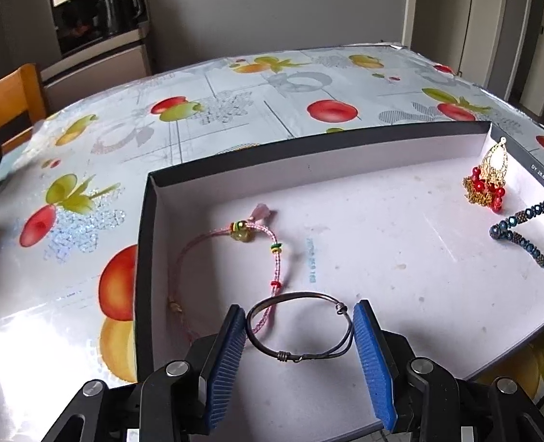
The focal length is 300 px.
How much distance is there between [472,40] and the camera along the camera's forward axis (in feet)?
5.084

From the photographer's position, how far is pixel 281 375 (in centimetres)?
12.5

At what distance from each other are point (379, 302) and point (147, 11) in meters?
1.327

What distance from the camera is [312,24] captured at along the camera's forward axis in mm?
1179

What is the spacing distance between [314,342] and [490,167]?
0.185m

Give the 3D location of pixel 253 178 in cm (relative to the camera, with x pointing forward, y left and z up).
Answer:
(20.2, 1.3, 2.9)

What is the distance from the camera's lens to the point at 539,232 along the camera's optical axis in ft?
0.538

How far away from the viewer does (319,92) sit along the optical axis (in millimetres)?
346

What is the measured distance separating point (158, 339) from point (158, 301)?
0.023 meters

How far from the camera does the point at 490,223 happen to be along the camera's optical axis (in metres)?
0.175

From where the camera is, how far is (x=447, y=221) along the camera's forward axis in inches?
7.10

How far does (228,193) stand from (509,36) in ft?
8.235

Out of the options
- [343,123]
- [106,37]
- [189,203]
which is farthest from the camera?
[106,37]

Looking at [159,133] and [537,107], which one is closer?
[159,133]

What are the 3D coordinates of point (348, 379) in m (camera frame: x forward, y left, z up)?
(0.120, -0.034, -0.073)

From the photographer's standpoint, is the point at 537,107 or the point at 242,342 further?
the point at 537,107

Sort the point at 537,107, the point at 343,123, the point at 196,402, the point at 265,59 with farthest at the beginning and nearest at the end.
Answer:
the point at 537,107
the point at 265,59
the point at 343,123
the point at 196,402

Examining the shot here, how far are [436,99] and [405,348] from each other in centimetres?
37.3

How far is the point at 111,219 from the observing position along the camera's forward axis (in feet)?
0.712

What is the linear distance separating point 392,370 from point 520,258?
0.523ft

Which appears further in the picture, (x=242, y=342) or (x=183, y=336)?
(x=183, y=336)

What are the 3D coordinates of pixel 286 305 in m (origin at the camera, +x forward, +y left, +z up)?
(0.151, -0.007, -0.044)

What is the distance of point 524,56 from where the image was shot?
1.755 metres
